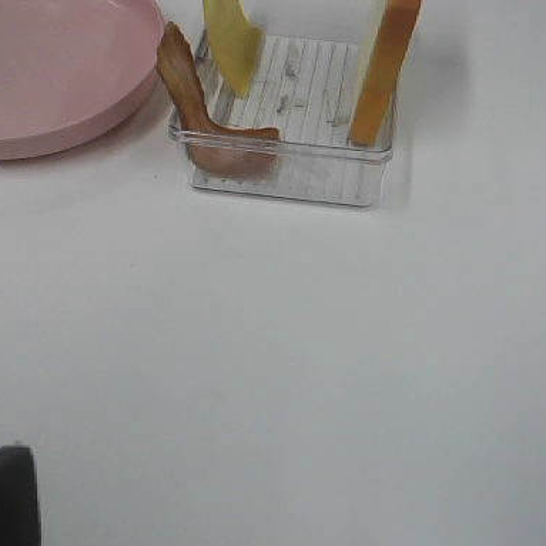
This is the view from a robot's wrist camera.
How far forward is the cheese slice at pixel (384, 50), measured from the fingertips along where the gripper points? The cheese slice at pixel (384, 50): 342 mm.
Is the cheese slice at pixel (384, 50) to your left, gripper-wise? no
